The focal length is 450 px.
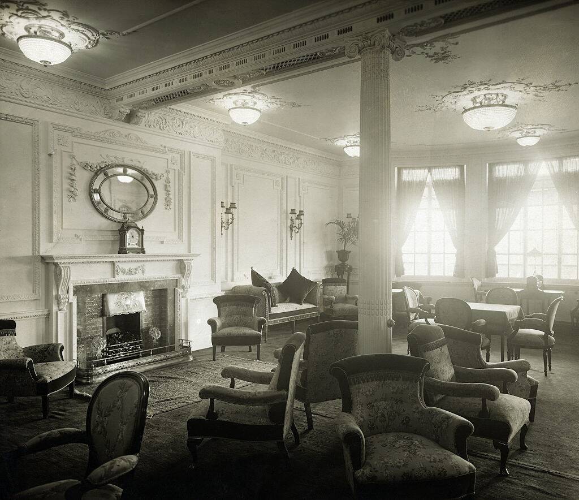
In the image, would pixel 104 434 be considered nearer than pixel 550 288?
Yes

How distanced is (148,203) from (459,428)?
5.17 m

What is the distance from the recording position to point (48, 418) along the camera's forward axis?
4137 mm

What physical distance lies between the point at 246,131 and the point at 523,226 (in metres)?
6.04

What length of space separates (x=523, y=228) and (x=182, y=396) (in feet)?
25.8

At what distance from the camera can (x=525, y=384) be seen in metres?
3.92

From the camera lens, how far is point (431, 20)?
3.69 m

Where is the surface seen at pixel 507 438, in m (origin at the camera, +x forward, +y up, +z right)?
(3.15, -1.31, 1.52)

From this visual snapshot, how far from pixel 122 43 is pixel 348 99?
122 inches

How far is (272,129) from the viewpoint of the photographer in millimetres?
8188

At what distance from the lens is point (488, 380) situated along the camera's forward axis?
12.1 ft

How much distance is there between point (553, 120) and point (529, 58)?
309cm

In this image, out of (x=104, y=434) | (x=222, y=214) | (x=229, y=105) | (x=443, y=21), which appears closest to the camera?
(x=104, y=434)

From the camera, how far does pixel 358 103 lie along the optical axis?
21.4 feet

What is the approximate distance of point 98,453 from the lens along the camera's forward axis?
2.41m

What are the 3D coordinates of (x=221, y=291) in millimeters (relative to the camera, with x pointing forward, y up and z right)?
(7762, -715, -1172)

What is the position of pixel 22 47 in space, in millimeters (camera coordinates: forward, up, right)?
(4223, 1891, -2494)

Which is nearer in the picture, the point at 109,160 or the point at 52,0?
the point at 52,0

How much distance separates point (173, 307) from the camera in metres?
6.73

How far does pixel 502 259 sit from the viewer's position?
9617 mm

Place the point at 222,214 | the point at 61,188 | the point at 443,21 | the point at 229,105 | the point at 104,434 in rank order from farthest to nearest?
the point at 222,214 → the point at 229,105 → the point at 61,188 → the point at 443,21 → the point at 104,434

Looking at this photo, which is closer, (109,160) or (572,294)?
(109,160)

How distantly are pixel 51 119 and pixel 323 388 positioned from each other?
4437 millimetres
